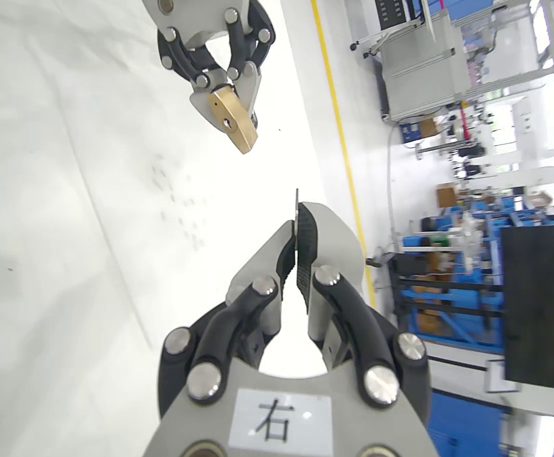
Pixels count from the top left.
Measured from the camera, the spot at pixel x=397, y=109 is 2516 mm away.
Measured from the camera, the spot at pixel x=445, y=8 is 1966 mm away.
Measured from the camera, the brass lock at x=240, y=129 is 168 mm away.
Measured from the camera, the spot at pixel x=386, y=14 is 1987 mm away.
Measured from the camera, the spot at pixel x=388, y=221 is 2551 mm away.
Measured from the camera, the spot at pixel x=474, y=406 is 2631 mm away.
